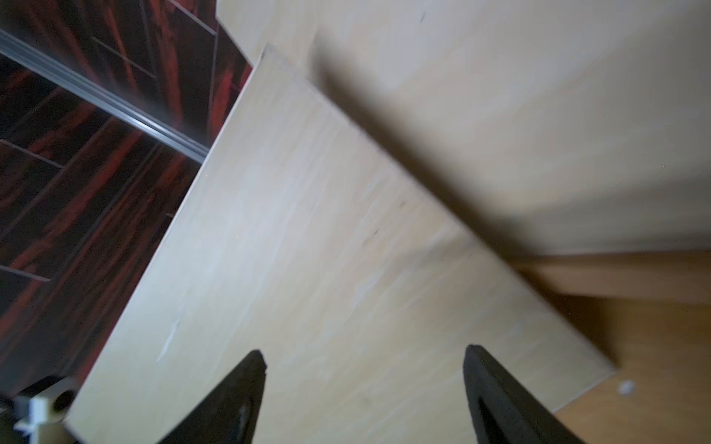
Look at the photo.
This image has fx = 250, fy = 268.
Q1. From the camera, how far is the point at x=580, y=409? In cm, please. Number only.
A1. 16.1

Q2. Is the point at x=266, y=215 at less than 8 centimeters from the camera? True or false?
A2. false

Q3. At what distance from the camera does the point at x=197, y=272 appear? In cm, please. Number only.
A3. 22.4

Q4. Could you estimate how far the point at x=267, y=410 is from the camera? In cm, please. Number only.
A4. 23.0

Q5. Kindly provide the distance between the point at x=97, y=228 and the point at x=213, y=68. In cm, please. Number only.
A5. 55.1

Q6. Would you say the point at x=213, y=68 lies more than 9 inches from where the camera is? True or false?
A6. true

